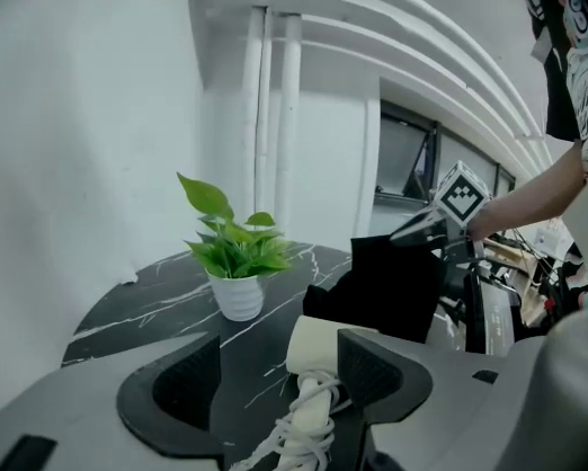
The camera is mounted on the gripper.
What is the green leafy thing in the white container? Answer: It is a potted plant.
Quick one: depth of pixel <152, 238>? Answer: 46.5 cm
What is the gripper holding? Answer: Nothing, its jaws are open
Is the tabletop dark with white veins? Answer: Yes, the tabletop is dark with white marble-like veins.
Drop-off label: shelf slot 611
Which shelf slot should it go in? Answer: Slot 611
